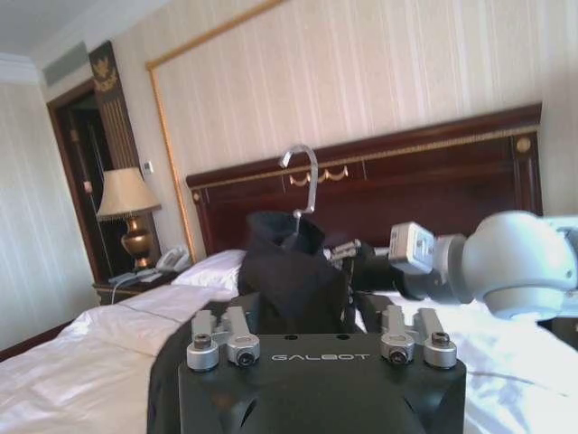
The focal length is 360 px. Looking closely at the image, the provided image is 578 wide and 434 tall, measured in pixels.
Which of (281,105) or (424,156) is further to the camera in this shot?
(281,105)

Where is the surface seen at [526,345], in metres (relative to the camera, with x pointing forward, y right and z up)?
(0.785, 0.524, -0.276)

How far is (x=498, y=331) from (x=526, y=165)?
0.810 meters

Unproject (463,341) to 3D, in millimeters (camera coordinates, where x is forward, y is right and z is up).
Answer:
(830, 406, -281)

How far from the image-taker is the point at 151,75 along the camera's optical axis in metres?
2.448

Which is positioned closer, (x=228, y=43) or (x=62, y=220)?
(x=228, y=43)

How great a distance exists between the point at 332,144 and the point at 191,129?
1051 mm

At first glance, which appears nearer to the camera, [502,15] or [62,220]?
[502,15]

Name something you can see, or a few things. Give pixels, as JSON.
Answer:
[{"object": "clothes hanger", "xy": [313, 182]}]

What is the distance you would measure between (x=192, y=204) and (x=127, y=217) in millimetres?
481

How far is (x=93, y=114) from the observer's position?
353.1 cm

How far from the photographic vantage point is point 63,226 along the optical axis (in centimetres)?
338.3

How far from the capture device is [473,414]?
24.87 inches

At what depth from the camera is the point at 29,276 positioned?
3.134 metres

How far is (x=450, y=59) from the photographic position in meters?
1.477

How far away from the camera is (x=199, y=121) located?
231.9 centimetres

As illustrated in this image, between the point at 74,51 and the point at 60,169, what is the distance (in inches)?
44.04

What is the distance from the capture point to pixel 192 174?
7.715ft
